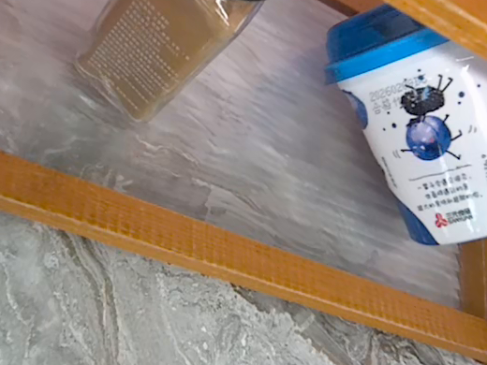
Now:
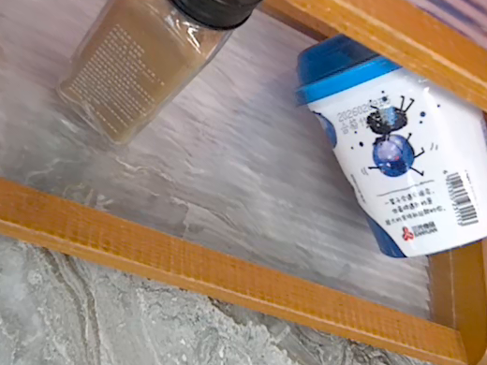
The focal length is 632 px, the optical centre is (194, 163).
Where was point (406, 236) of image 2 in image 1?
[439, 223]
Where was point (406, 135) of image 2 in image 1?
[443, 116]
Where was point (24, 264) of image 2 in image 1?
[40, 246]
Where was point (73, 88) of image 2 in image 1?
[92, 62]
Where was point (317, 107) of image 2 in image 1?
[347, 85]
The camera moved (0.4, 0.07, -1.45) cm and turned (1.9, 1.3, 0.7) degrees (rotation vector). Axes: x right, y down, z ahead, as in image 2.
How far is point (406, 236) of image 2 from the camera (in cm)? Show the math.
Same point in image 1: (439, 223)
Lens distortion: small
Without the rotation = (439, 223) rotated by (-1.9, -1.3, -0.7) degrees = (424, 241)
Parallax in x = 424 - 406 = 18 px
Pixels from centre = 424 - 194 = 230 px
Depth = (focal length * move right - pixels from centre * move ahead) / parallax = (632 * 0.4 - 230 * (-1.45)) / 18 = (252.8 - (-333.5)) / 18 = 586.3 / 18 = 32.6 cm
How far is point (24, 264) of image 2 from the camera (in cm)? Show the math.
Same point in image 1: (40, 246)
Lens distortion: small, but non-square pixels can throw off triangulation
Depth by eye: about 27.4 cm
